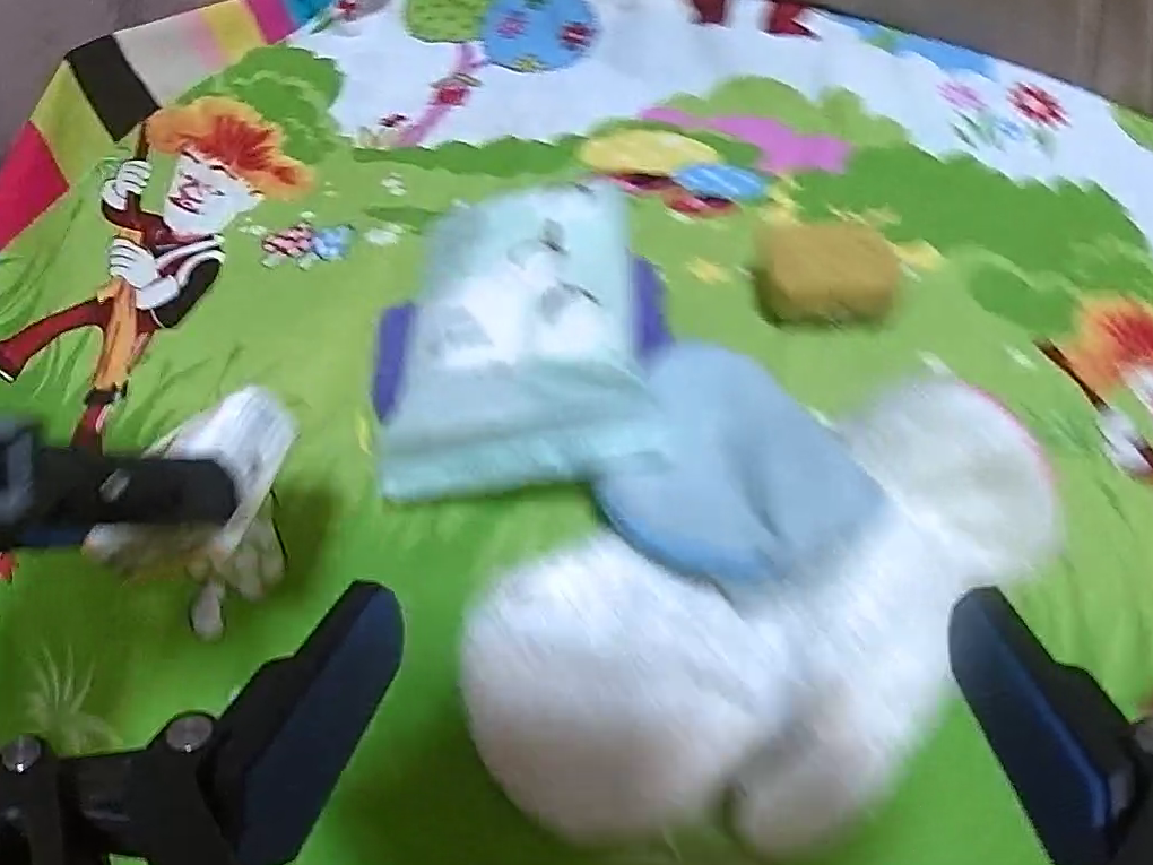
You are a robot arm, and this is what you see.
Sorting the image centre and the green cartoon-print cloth near [1083, 254] by x ascending, which comes first, the object or the centre?
the centre
Would a small pan to the left move the sponge near [825, 269] closer to the edge of the picture?
yes
Moving sideways, through which edge could the green cartoon-print cloth near [1083, 254] leave the frame only after the longer trip: left or right?
left
